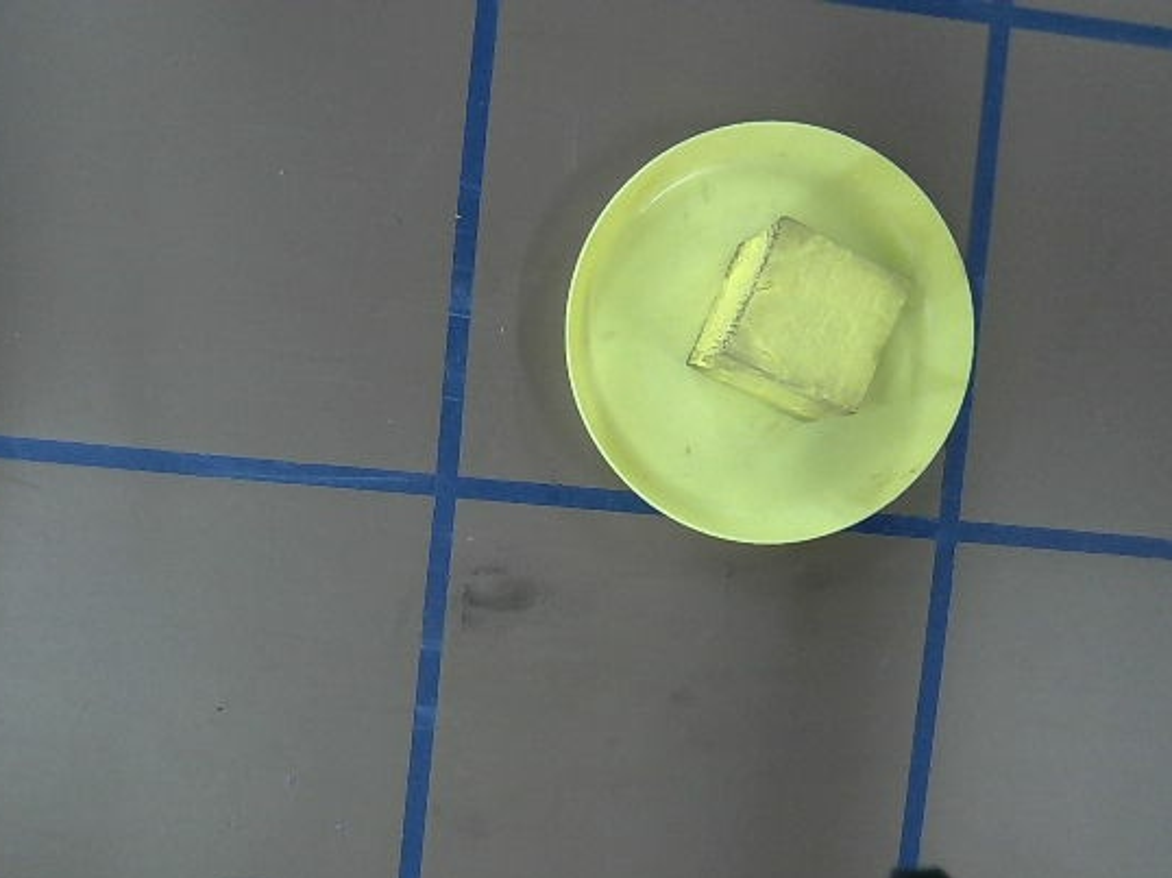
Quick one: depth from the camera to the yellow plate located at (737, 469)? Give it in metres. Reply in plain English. The yellow plate located at (737, 469) has a depth from the camera of 0.462 m.
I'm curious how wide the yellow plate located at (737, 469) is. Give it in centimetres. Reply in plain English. The yellow plate located at (737, 469) is approximately 18.2 cm in width.
